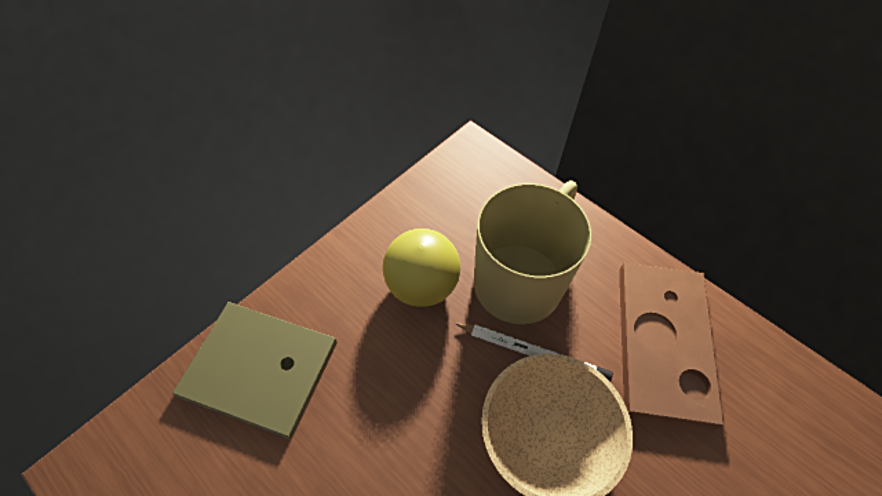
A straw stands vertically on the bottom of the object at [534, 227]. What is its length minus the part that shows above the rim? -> 8.8 centimetres.
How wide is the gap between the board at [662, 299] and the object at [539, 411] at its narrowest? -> 2.3 centimetres.
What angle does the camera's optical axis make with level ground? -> 58°.
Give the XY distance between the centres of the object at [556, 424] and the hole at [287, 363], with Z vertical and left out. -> 21.5 centimetres.
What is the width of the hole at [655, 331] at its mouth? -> 3.6 centimetres.
